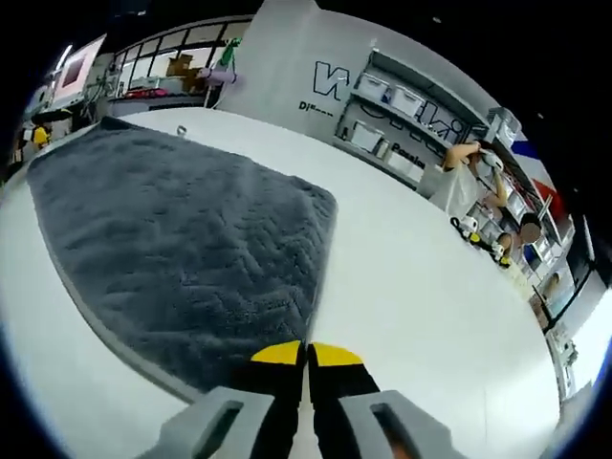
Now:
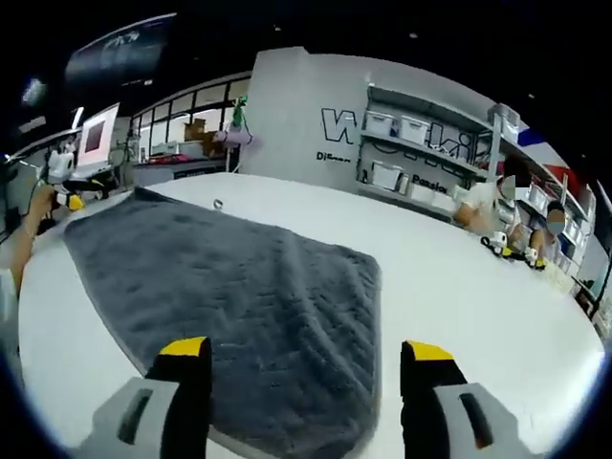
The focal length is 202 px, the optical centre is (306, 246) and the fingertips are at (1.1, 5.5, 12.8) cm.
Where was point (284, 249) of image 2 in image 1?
[238, 173]
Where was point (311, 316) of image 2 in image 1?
[250, 234]
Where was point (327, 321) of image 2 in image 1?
[271, 242]
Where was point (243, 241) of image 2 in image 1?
[197, 164]
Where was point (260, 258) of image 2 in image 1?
[210, 179]
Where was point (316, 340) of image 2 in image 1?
[250, 259]
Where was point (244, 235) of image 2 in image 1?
[200, 159]
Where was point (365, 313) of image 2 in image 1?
[315, 242]
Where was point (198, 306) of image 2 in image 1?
[134, 219]
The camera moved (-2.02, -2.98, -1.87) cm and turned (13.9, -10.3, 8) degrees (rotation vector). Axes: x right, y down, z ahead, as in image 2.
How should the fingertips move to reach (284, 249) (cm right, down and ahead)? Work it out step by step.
Same point in image 1: (238, 173)
Lens distortion: too large to triangulate
Depth ≈ 30.3 cm
Right of the camera = (x - centre x) × depth / focal length = (284 - 306) × 30.3 / 202 = -3.3 cm
Down from the camera = (y - centre y) × depth / focal length = (249 - 246) × 30.3 / 202 = 0.5 cm
Offset = (right, down, depth) - fingertips = (-3.3, 0.5, 30.3) - (1.1, 5.5, 12.8) = (-4.4, -5.0, 17.5) cm
Would the fingertips close on that exact spot? no
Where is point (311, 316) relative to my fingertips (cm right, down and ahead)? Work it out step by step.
Same point in image 1: (250, 234)
Lens distortion: too large to triangulate
Depth ≈ 18.3 cm
Right of the camera ≈ 0.4 cm
Down from the camera ≈ 6.6 cm
Offset = (right, down, depth) - fingertips = (0.4, 6.6, 18.3) - (1.1, 5.5, 12.8) = (-0.7, 1.1, 5.5) cm
Would the fingertips close on that exact spot? no
